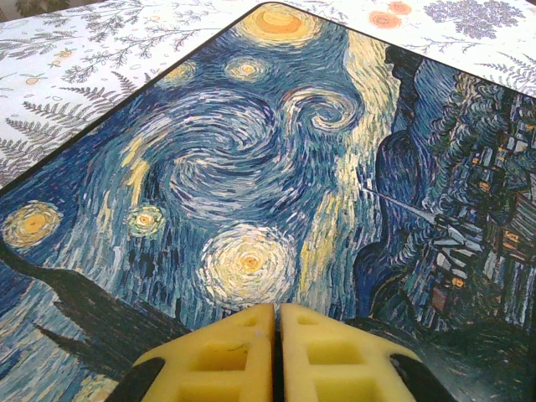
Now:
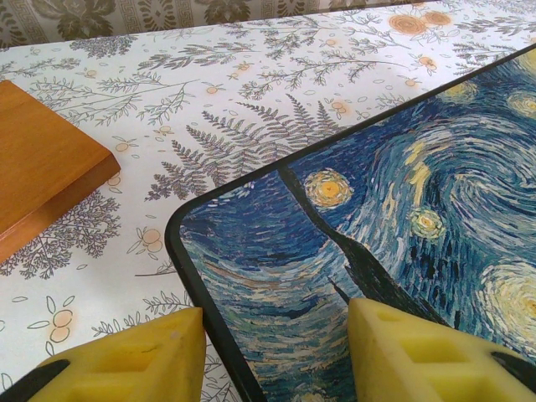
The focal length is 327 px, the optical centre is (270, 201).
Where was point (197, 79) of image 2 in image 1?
[14, 73]
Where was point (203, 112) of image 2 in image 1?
[24, 103]
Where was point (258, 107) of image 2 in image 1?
[83, 89]
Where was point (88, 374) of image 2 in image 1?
on the gripper
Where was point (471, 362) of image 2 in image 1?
on the gripper
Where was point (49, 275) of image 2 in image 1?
out of view
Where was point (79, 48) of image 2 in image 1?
out of view
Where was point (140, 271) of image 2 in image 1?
out of view
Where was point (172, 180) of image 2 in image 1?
out of view
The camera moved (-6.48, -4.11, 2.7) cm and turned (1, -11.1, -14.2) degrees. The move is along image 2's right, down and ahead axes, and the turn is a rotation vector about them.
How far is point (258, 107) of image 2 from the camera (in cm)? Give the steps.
In image 1: (83, 89)
Lens distortion: small
With the camera's turn undone = (83, 89) rotated by (-1, 11.1, 14.2) degrees = (189, 72)
Shift in x = 189 - 258 = -69 px
Pixels from centre = 189 - 270 = -81 px
Depth = (focal length · move right - pixels from centre · move ahead) / shift = (327 · (-6.48) - (-81) · 2.7) / (-69) = (-2118.96 - (-218.7)) / (-69) = -1900.26 / (-69) = 27.5 cm
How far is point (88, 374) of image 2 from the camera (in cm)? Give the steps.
In image 1: it moves with the camera, so can't triangulate
Depth by eye ≈ 5.9 cm
